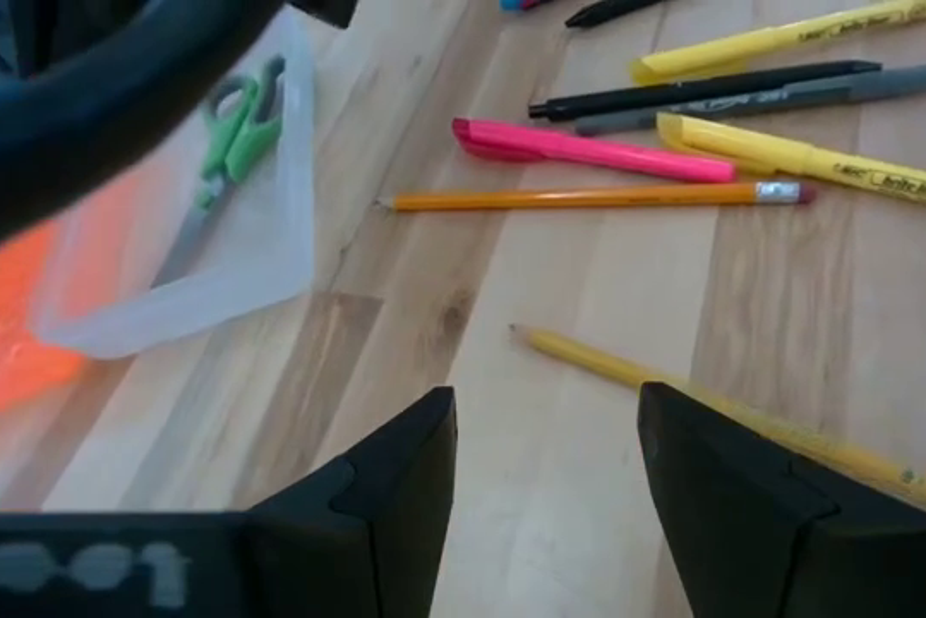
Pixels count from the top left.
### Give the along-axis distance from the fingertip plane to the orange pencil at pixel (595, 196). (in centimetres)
about 13.9cm

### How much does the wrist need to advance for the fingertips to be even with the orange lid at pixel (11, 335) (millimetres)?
about 186mm

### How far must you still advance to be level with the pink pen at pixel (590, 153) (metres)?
about 0.154m

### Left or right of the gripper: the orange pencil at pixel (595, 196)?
right

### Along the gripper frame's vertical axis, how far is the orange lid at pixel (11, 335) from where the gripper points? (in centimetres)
down 6.0cm

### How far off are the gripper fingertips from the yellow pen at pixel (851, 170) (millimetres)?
about 160mm

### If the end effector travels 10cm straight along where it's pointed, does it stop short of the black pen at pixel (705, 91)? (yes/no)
yes

